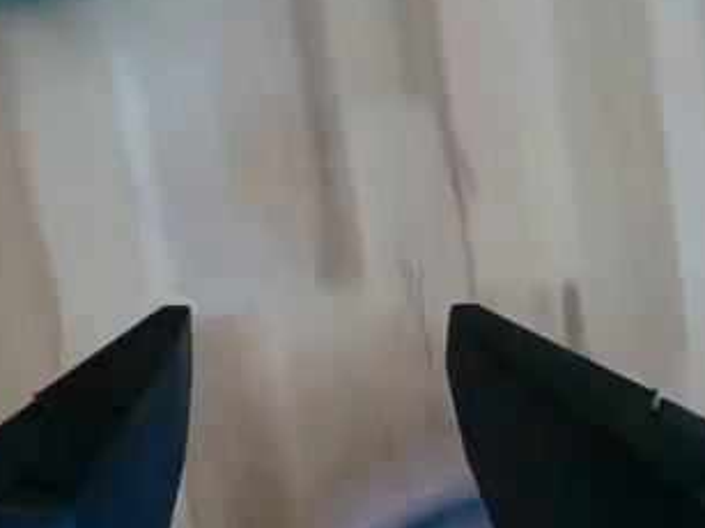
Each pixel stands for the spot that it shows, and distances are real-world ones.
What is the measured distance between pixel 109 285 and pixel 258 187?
7.2 cm

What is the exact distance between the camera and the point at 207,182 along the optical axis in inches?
11.51

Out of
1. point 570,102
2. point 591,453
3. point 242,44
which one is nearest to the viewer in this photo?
point 591,453

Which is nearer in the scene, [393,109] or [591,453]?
[591,453]

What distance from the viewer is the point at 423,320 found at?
12.48 inches

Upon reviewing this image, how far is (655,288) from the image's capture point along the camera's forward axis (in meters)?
0.333

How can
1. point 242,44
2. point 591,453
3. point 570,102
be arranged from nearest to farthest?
point 591,453
point 242,44
point 570,102

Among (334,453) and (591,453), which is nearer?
(591,453)

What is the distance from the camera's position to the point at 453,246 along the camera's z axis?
0.315 m

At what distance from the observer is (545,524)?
0.084 m

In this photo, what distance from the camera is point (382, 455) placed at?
12.70 inches

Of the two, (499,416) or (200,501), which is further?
(200,501)

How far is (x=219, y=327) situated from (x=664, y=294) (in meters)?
0.188

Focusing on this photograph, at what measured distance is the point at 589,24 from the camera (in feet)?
1.020

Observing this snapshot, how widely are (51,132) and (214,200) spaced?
0.228ft

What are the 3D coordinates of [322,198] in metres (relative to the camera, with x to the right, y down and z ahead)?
(-0.013, -0.027, 0.302)

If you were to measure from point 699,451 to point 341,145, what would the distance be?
24.1cm

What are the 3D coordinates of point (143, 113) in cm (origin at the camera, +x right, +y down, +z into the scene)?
(-8.2, -5.9, 28.4)

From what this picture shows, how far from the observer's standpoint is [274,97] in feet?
0.959

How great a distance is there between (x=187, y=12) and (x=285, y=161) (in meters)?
0.070

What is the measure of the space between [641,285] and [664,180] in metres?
0.045

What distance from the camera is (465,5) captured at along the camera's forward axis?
11.84 inches

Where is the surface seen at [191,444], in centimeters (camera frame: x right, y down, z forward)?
(-6.7, 7.4, 30.7)
